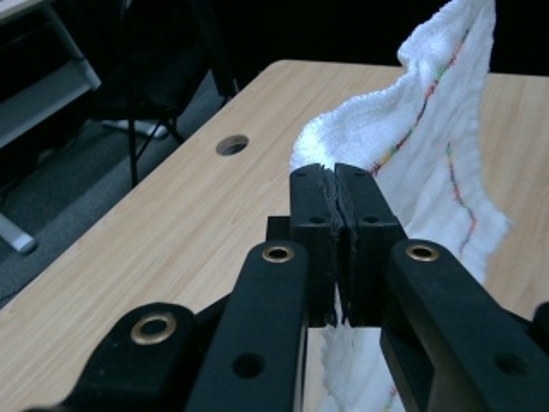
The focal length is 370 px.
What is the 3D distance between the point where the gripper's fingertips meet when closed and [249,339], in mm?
62

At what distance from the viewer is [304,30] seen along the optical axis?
0.976 m

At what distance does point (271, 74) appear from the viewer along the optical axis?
67.7cm

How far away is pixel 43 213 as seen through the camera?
1715 mm

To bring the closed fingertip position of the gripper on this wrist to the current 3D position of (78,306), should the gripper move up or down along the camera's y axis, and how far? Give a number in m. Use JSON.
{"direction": "down", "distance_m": 0.099}

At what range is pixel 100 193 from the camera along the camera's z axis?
1723mm

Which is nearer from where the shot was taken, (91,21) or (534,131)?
(534,131)

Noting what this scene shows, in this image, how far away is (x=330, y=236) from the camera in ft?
0.268

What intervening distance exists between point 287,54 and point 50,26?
1437mm

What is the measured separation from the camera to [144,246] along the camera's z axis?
1.449 ft

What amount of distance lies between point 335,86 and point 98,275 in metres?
0.434

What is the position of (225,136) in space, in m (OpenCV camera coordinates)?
(-0.073, -0.105, 0.567)

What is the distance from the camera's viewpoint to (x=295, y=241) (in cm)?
8.3

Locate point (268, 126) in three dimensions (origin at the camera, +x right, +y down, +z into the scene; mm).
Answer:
(-8, -120, 560)

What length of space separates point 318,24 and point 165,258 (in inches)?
30.33

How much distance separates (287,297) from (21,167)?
7.555ft

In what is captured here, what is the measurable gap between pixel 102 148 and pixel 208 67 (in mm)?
929

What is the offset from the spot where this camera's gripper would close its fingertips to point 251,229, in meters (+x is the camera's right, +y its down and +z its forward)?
(-0.044, 0.019, 0.307)

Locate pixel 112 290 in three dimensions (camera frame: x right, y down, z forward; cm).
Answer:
(-17.2, 9.0, 40.7)

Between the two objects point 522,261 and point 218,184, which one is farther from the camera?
point 218,184

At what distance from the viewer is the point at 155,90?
4.106 ft

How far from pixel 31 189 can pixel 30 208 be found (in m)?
0.154

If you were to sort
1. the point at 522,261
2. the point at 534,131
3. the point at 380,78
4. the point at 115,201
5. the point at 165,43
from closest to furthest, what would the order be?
the point at 522,261 → the point at 534,131 → the point at 380,78 → the point at 165,43 → the point at 115,201

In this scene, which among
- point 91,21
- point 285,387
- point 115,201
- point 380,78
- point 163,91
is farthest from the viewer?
point 91,21

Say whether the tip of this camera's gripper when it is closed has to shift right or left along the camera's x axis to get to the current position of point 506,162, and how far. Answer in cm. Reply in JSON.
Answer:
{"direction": "right", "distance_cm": 23.9}

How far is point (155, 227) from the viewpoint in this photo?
1.513 feet

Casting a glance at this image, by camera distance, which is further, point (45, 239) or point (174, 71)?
point (45, 239)
